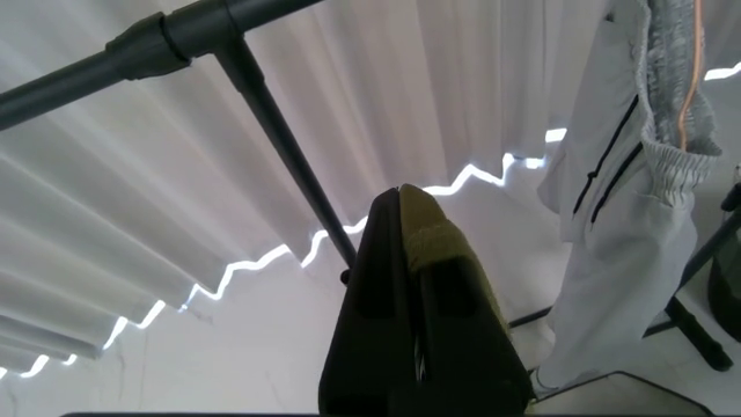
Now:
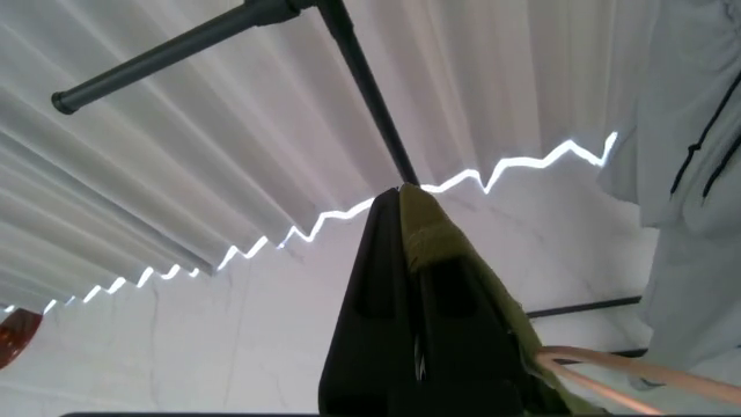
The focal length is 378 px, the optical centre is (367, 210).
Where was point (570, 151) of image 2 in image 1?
[472, 175]
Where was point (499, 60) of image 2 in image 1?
[401, 95]
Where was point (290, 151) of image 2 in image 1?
[184, 202]
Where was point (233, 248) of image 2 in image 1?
[121, 320]
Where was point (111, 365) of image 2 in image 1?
out of view
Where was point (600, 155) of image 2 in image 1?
[500, 176]
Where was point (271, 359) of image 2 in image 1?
out of view
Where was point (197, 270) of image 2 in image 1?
[74, 356]
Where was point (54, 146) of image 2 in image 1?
out of view
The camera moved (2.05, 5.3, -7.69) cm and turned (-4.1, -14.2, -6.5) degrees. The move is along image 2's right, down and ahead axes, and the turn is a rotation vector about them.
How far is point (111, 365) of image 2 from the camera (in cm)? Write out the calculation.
Same point in image 1: out of view, so can't triangulate
Depth by eye ≈ 171.5 cm
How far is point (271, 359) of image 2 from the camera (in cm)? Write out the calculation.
Same point in image 1: out of view, so can't triangulate
Depth by eye ≈ 144.4 cm
